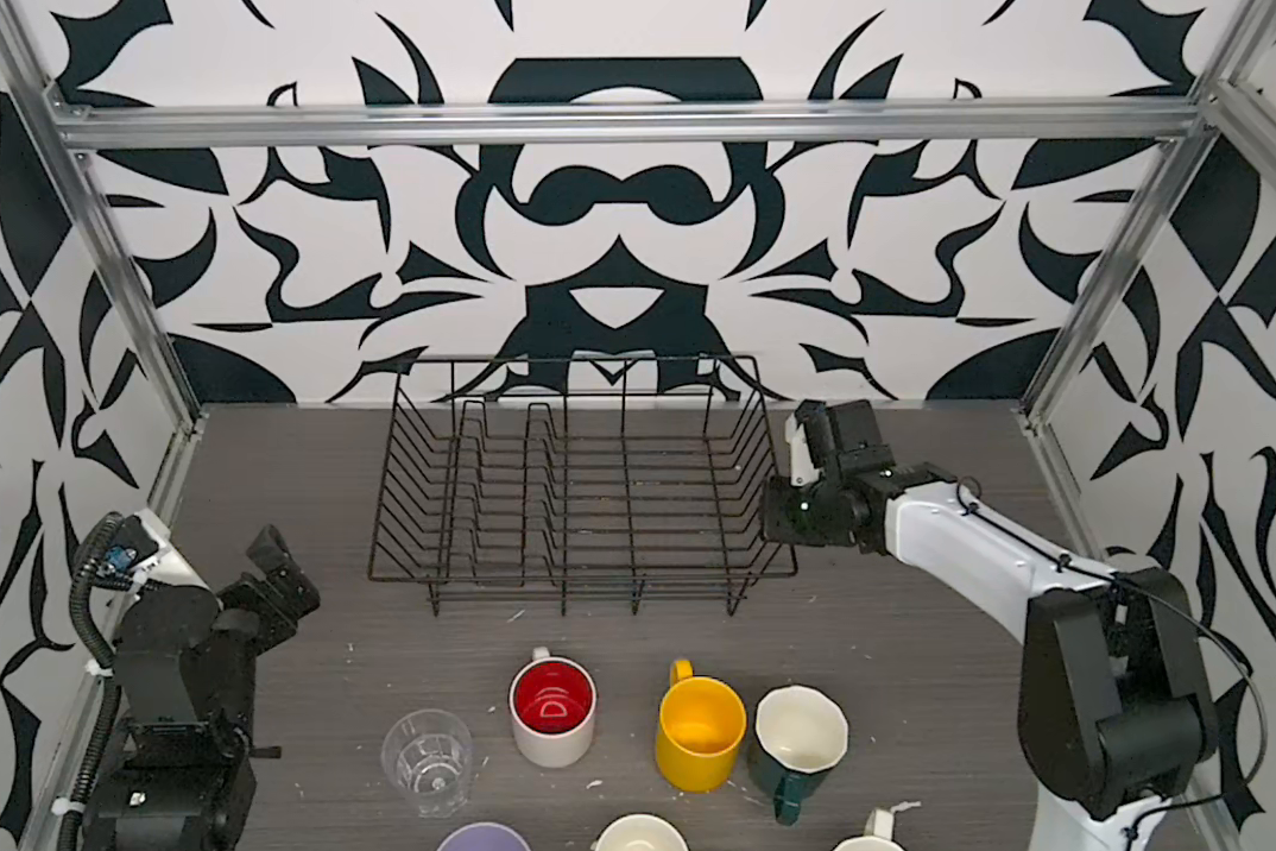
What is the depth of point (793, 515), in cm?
89.2
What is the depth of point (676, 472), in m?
1.141
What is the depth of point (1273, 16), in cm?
86.2
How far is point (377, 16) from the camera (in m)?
0.883
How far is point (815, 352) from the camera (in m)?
1.223
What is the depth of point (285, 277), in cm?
112.9
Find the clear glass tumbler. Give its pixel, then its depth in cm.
(427, 758), 91.0 cm
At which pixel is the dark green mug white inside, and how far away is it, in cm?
(803, 729), 85.4 cm
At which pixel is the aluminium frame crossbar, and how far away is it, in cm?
(69, 126), 94.8 cm
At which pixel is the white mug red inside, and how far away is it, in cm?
(551, 700), 93.7 cm
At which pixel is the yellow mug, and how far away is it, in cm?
(701, 725), 91.4 cm
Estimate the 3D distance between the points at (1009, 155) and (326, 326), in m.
0.847
